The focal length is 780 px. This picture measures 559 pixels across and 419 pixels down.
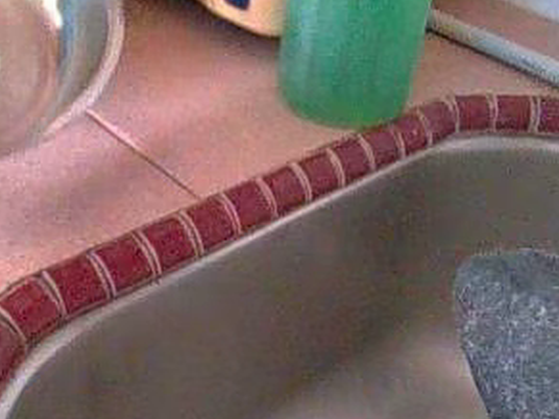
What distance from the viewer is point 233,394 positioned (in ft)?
1.14

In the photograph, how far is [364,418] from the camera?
16.15 inches

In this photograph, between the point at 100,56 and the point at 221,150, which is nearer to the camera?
the point at 100,56

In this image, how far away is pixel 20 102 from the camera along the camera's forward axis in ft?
0.93

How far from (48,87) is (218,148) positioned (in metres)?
0.08

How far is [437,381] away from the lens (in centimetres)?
42.9

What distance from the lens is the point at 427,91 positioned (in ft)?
1.26

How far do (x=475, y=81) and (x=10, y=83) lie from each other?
0.23 metres

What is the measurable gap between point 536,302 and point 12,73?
0.807 feet

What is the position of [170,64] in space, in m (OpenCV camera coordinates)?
(-0.056, -0.073, 0.388)

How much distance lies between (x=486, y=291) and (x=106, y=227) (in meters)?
0.20

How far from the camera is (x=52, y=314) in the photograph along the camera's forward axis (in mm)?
250

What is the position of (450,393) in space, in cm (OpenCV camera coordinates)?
(8.8, 9.7, 42.8)

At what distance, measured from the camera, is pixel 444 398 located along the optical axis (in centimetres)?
42.7

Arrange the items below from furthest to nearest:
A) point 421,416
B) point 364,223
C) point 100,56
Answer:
point 421,416 → point 364,223 → point 100,56

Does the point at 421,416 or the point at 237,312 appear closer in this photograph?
the point at 237,312

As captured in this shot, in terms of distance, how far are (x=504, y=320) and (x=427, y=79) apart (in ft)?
1.03

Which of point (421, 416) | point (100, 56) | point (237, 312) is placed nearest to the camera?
point (100, 56)

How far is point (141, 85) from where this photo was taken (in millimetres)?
369

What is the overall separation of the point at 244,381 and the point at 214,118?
11.9 cm

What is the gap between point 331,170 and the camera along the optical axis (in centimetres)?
33.3

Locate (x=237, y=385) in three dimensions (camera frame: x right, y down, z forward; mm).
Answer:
(-20, 79, 347)

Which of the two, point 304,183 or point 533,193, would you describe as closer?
point 304,183
